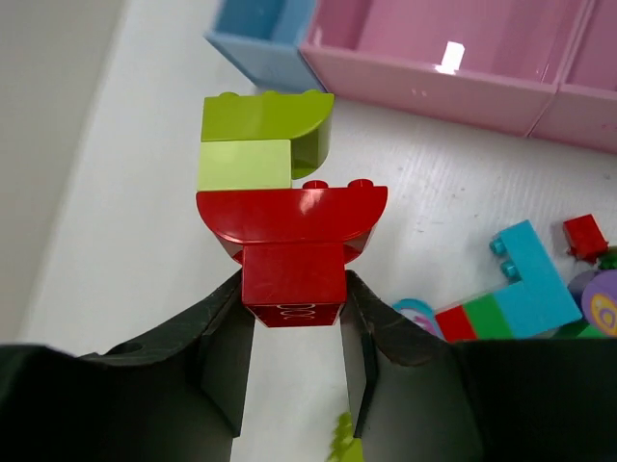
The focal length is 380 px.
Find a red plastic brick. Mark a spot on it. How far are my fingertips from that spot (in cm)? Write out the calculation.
Where the fingertips would meet: at (296, 277), depth ≈ 14.9 cm
Red plastic brick: at (453, 321), depth ≈ 23.7 cm
Ahead = object depth - fingertip depth = 23.7 - 14.9 = 8.8 cm
Right of the fingertips ≈ 9.6 cm
Down from the fingertips ≈ 3.8 cm
Total distance = √(ahead² + right² + down²) = √(8.8² + 9.6² + 3.8²) = 13.6 cm
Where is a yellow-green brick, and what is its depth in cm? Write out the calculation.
Position in the image: (229, 164)
Edges: (199, 166), (290, 164)
Size in pixels = √((290 - 199)² + (166 - 164)²) = 91 px
Actual size ≈ 3.1 cm
Depth = focal length · actual size / size in pixels = 380 · 3.1 / 91 = 12.9 cm
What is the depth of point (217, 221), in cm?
12.0
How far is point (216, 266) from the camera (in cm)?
33.1
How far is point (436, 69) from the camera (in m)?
0.210
